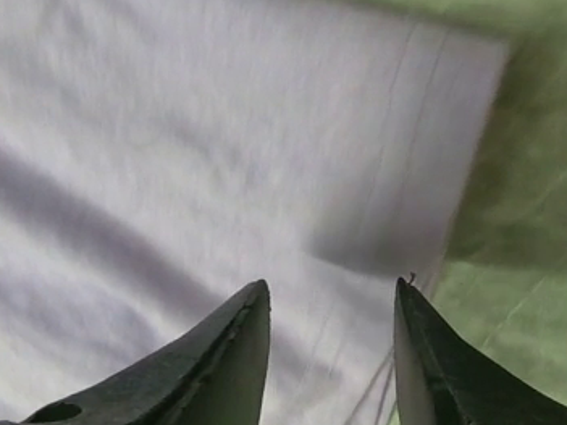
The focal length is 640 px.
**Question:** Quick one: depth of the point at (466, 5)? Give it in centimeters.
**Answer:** I'd say 12.2 centimeters.

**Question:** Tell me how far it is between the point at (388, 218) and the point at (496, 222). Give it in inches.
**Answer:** Roughly 1.0 inches in a straight line.

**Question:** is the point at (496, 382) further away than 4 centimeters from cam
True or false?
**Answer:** True

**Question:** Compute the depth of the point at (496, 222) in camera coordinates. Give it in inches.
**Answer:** Close to 5.8 inches.

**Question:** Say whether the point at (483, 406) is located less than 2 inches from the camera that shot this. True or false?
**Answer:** False

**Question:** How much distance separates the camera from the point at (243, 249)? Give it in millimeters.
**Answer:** Estimated at 177 millimeters.

